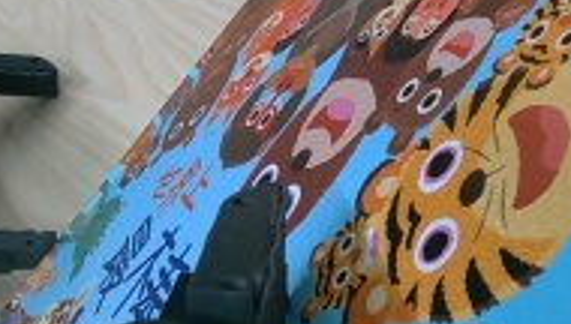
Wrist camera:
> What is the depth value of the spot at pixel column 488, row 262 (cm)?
7.9
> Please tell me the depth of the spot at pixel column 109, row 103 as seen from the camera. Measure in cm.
33.6
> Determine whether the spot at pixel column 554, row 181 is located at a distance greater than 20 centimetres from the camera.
no
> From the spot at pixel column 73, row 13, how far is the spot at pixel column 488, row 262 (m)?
0.348
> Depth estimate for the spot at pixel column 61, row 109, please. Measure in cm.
35.4
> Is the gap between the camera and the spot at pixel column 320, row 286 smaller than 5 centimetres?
no
